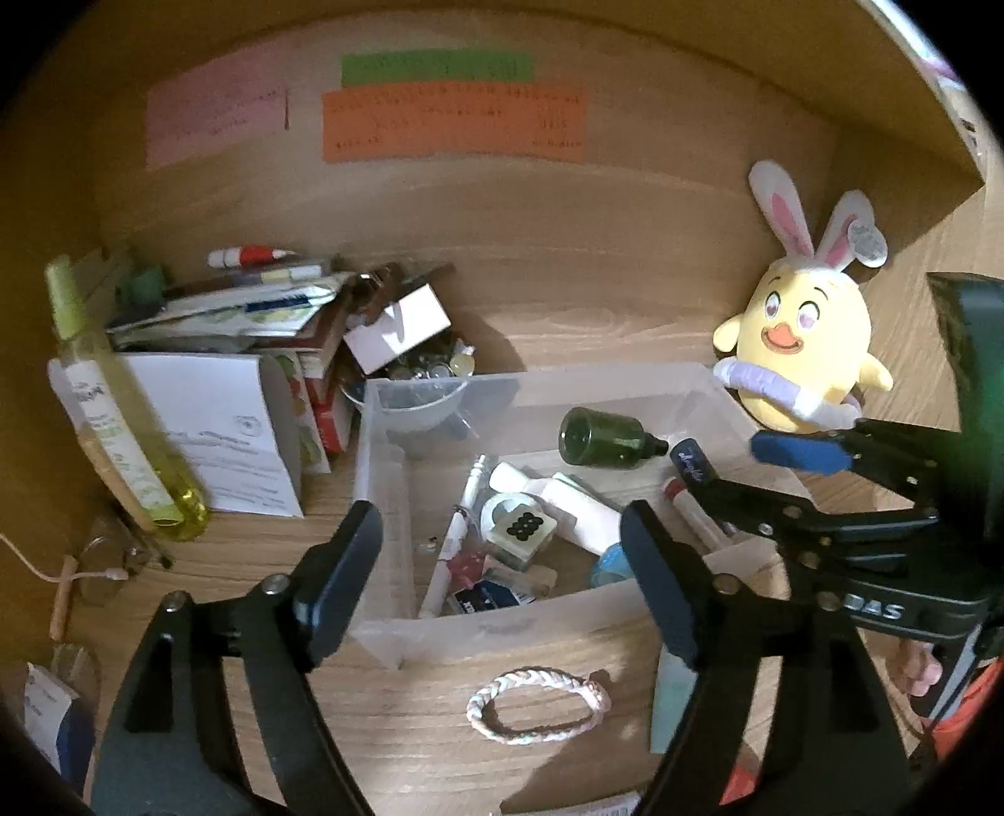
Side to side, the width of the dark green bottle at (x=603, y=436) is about 40 mm.
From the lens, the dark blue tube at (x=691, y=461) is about 268 mm away.
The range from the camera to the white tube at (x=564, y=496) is 242 mm.
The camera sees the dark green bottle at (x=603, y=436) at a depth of 258 mm.
